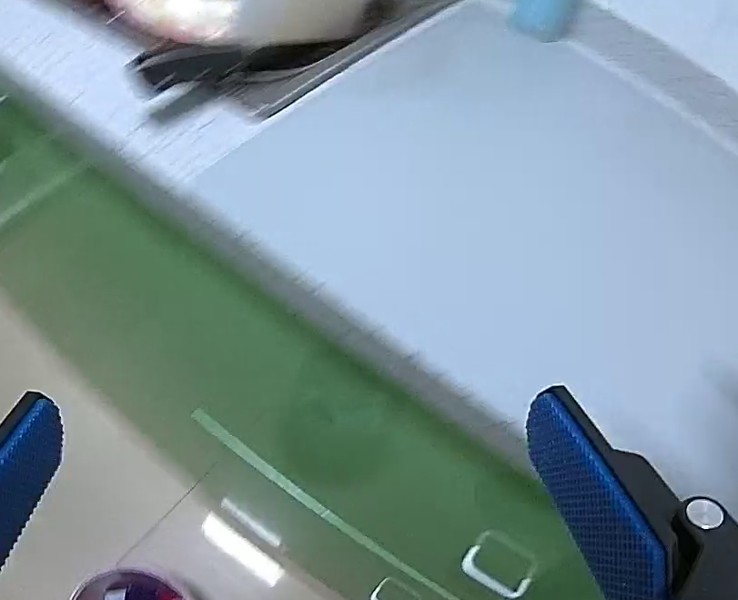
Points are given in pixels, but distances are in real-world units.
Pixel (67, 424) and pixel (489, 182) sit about 39.0 in from each other.
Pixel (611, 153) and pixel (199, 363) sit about 18.2 in from each other.
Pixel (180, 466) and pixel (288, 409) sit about 25.4 in from each other.
